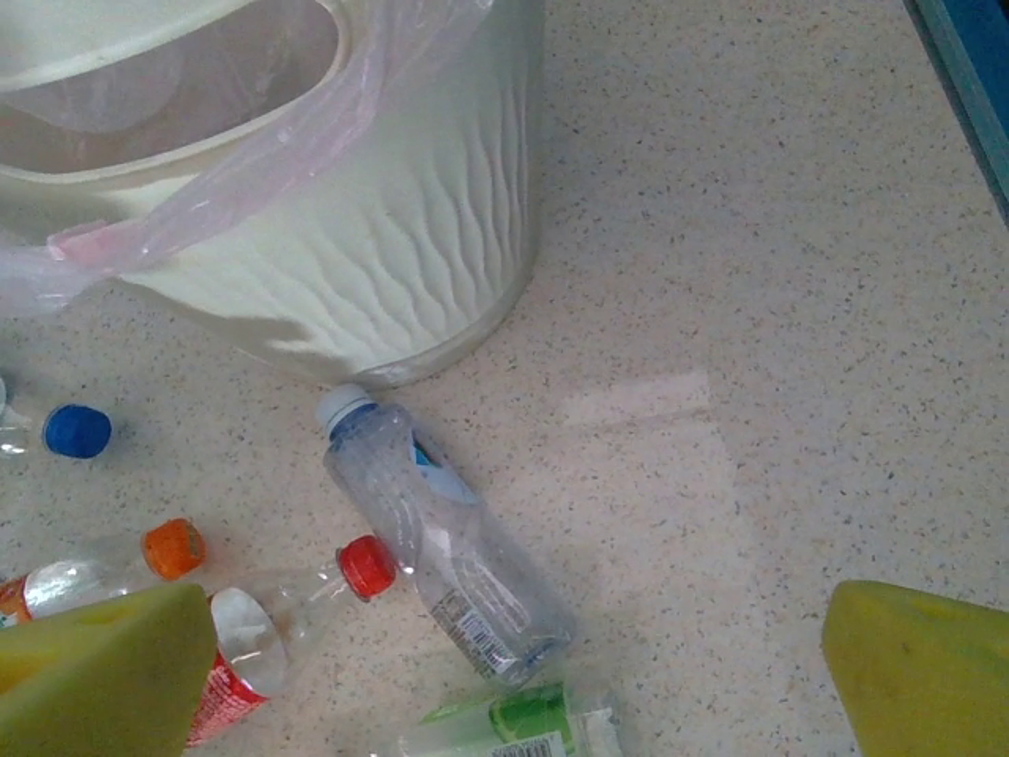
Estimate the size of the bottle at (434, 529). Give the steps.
Actual size ≈ 17.9 cm
Opposite edges: (327, 396), (543, 665)
Size in pixels = sqrt((543 - 327)^2 + (665 - 396)^2) = 345 px
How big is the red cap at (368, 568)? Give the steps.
Actual size ≈ 2.8 cm
Opposite edges: (354, 542), (381, 590)
Size in pixels = sqrt((381 - 354)^2 + (590 - 542)^2) = 55 px
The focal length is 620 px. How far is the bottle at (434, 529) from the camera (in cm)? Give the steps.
Distance = focal length * actual size / size in pixels = 620 * 17.9 / 345 = 32.2 cm
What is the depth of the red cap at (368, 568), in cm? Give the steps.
Distance = focal length * actual size / size in pixels = 620 * 2.8 / 55 = 31.6 cm
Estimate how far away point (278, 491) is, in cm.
37.2
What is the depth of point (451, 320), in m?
0.320
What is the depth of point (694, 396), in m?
0.362
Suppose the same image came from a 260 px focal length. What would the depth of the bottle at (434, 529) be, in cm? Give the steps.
Distance = focal length * actual size / size in pixels = 260 * 17.9 / 345 = 13.5 cm
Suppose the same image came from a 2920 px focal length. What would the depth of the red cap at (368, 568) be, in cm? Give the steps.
Distance = focal length * actual size / size in pixels = 2920 * 2.8 / 55 = 148.7 cm
